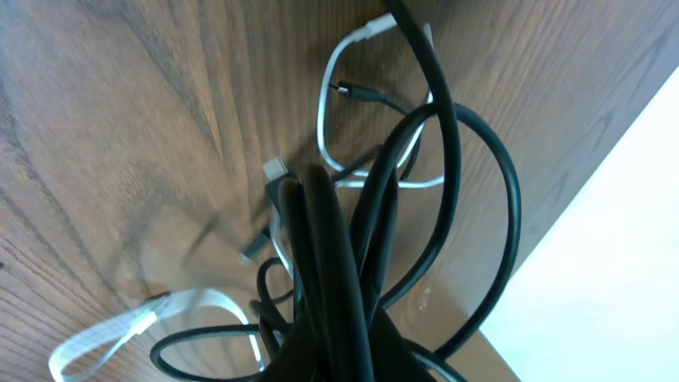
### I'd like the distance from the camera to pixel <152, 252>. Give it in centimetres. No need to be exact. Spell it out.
twenty centimetres

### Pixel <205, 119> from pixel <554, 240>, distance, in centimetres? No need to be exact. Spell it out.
seventy-two centimetres

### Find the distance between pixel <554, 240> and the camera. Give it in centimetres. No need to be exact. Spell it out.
sixty-eight centimetres

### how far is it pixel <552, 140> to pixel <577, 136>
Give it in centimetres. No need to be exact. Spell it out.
six centimetres

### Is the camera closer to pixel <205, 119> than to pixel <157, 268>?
yes

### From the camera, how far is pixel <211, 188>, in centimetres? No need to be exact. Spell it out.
nineteen centimetres

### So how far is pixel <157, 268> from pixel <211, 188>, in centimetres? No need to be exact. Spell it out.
seven centimetres

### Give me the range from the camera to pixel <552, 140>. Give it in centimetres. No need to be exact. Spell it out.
thirty-eight centimetres

